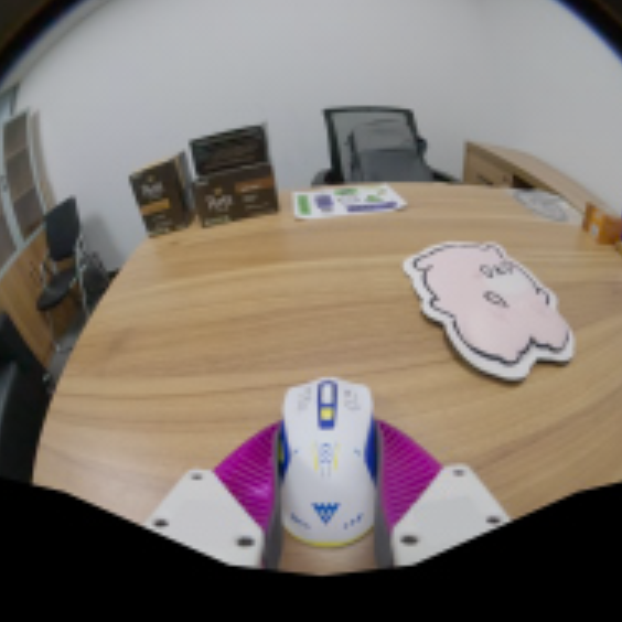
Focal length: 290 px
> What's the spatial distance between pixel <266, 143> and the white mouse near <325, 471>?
48.4 cm.
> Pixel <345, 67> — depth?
112.8 cm.
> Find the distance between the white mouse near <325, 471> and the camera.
12.2 cm.
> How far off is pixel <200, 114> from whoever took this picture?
127.5 cm.
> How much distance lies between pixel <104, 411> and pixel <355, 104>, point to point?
170.0 cm.
